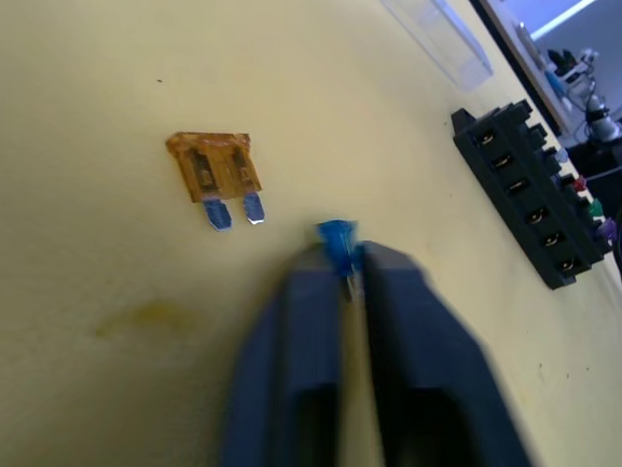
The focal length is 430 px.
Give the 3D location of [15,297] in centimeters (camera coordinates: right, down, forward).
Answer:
(-4.4, 0.9, 6.1)

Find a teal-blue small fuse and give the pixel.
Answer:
[336, 242]

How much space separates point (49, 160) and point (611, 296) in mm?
450

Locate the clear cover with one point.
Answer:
[431,25]

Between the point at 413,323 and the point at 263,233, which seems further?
the point at 263,233

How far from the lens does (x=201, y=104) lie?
10.2cm

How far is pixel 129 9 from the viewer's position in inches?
3.90

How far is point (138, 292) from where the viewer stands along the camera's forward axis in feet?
0.24

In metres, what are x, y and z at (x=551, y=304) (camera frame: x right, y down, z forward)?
(0.139, 0.041, 0.248)

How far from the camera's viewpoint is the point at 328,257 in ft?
0.32

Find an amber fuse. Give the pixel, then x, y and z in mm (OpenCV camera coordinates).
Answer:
(215, 165), at (-22, -15, 95)

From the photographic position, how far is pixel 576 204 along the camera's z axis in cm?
23.5

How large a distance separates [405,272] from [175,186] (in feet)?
0.16

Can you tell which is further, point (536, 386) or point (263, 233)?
point (536, 386)

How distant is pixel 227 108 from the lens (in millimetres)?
108

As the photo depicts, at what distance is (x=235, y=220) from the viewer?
0.310 ft

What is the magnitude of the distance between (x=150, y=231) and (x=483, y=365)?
0.204ft

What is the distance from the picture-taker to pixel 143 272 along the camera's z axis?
75 millimetres

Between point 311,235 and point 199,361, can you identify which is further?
point 311,235
